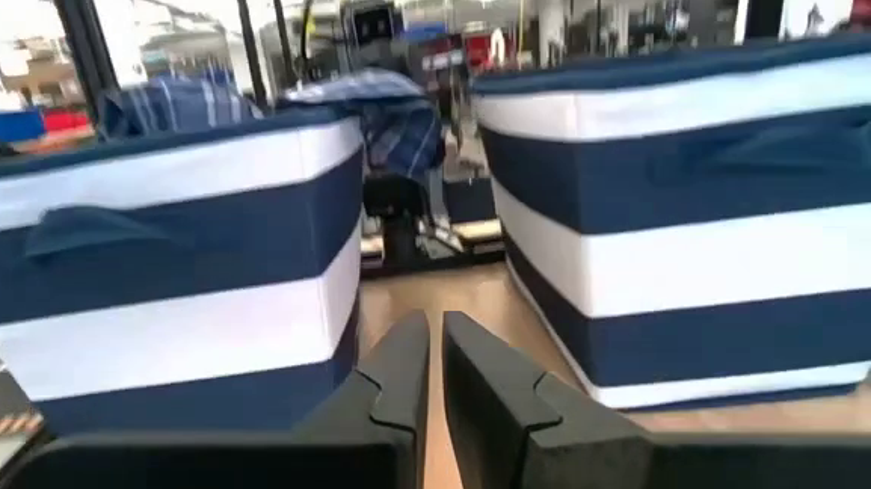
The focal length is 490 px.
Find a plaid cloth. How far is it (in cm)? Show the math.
Location: (174, 104)
Endpoints: (101, 112), (245, 96)
Apparent size = √((245 − 101)² + (112 − 96)²) = 145 px
Physical size ≈ 10.1 cm
Distance from the camera = focal length × physical size ÷ apparent size = 490 × 10.1 ÷ 145 = 34.1 cm
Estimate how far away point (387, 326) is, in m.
0.569
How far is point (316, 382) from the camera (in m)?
0.364
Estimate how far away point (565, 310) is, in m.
0.408
